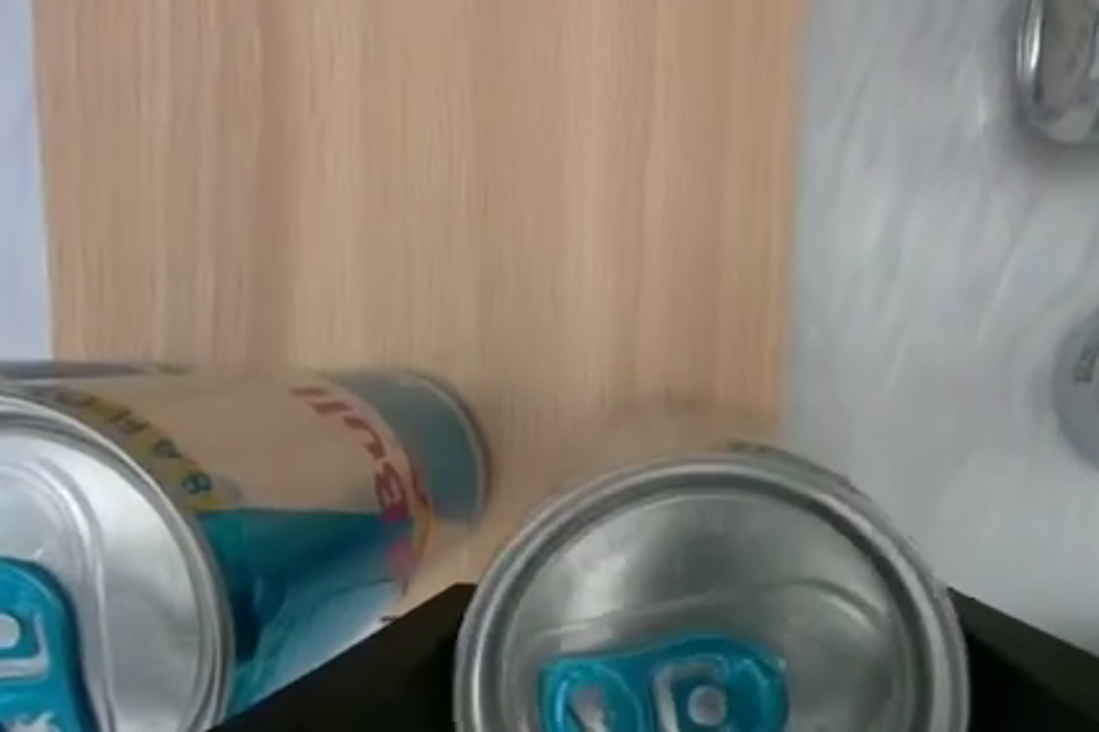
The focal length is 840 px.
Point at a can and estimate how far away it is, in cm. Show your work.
Position in the image: (714, 691)
Edges: (456, 682), (965, 682)
Size in pixels = 965 - 456 = 509 px
Real size ≈ 5.0 cm
Depth = focal length × real size / size in pixels = 840 × 5.0 / 509 = 8.3 cm
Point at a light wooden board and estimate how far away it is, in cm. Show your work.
Position in the image: (456, 187)
Edges: (53, 285), (787, 285)
Size in pixels = 787 - 53 = 734 px
Real size ≈ 18.7 cm
Depth = focal length × real size / size in pixels = 840 × 18.7 / 734 = 21.4 cm
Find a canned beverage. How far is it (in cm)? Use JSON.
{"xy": [94, 552], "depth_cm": 8.7}
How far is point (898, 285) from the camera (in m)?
0.248
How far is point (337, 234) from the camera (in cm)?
20.9
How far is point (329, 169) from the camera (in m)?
0.208
